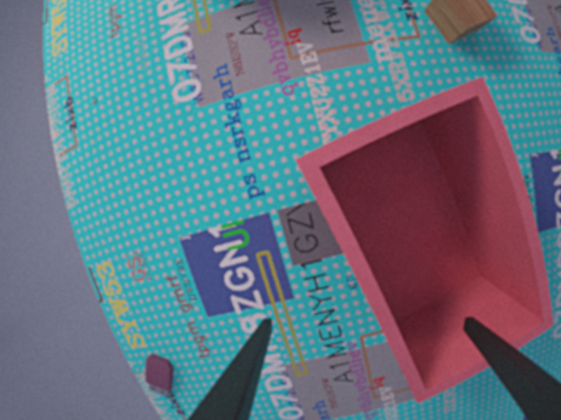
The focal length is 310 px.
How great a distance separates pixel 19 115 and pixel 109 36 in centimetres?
129.0

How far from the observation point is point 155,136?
21.9 centimetres

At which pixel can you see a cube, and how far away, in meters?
(460, 10), 0.155 meters

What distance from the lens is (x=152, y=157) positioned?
0.221 metres

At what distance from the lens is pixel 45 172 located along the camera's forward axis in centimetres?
101.1

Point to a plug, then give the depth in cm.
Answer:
[159,375], 23.8 cm

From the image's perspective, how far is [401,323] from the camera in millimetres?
207

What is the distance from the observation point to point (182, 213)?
0.224 metres

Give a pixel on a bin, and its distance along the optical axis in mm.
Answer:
(437, 232), 204 mm

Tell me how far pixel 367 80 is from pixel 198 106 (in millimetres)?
118

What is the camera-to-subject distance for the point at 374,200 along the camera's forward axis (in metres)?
0.206

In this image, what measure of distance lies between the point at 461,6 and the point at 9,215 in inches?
63.90

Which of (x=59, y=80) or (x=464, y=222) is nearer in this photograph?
(x=464, y=222)

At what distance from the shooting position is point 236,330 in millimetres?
232

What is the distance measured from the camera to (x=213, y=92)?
211 millimetres

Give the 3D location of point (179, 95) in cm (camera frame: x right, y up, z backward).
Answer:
(-7.4, 8.5, -21.3)

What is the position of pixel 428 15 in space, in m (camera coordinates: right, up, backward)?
(0.102, 0.149, -0.185)

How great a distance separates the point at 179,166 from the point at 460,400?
31.9 centimetres
